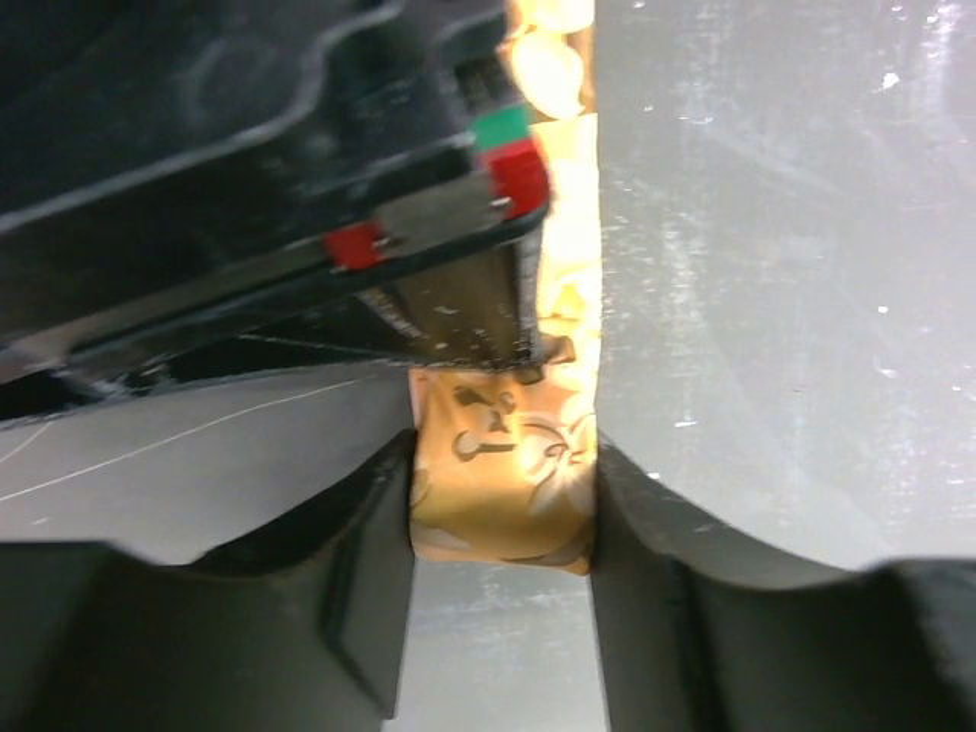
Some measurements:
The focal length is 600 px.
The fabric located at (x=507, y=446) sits 2.2 cm from the gripper's fingertips.
